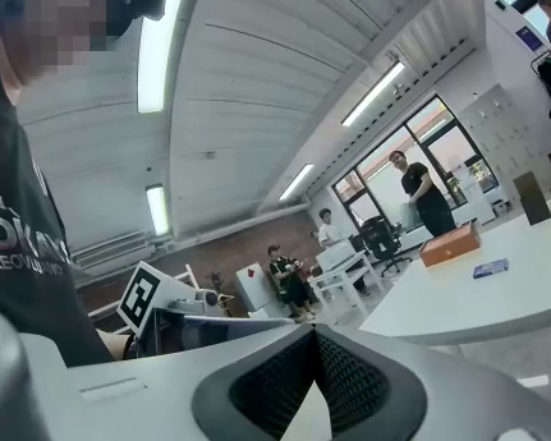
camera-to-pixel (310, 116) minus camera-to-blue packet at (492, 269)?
7.9 feet.
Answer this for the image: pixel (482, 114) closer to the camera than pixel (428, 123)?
Yes.
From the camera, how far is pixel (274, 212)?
16.1 feet.
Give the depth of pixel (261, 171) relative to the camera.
11.7 feet.
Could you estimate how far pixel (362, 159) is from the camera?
13.6 feet.
